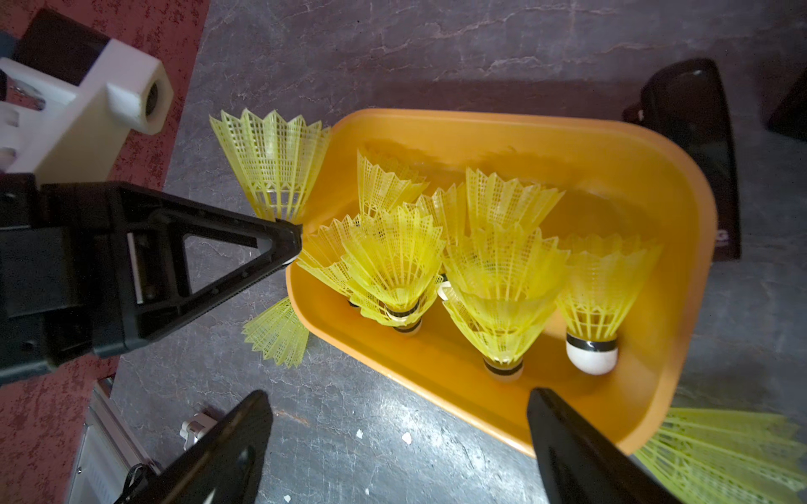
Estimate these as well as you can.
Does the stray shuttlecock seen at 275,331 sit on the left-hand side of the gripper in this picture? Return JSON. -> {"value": true}
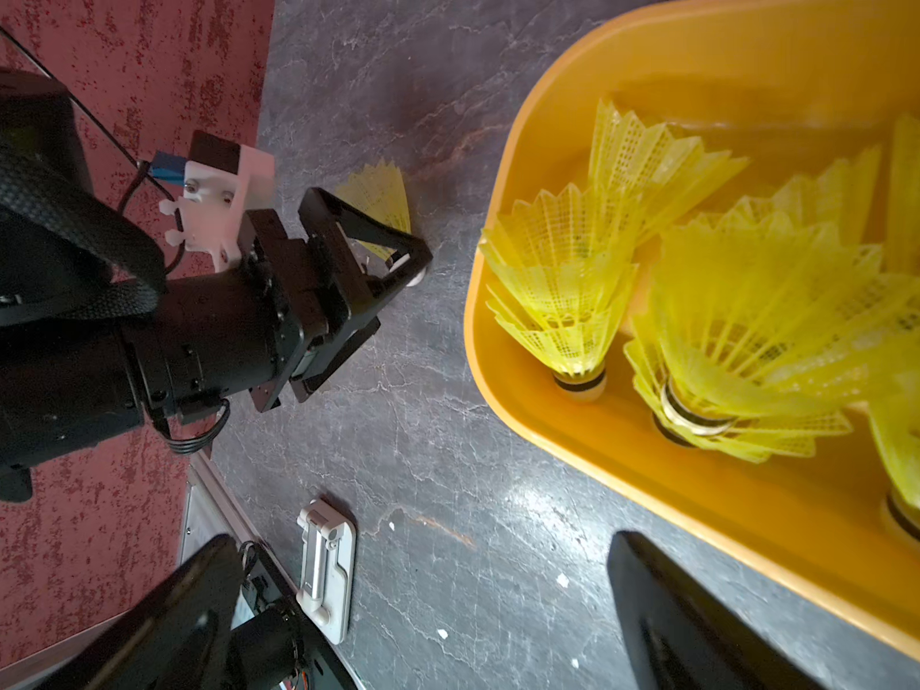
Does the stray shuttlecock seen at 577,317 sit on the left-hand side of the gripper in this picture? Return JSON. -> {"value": false}
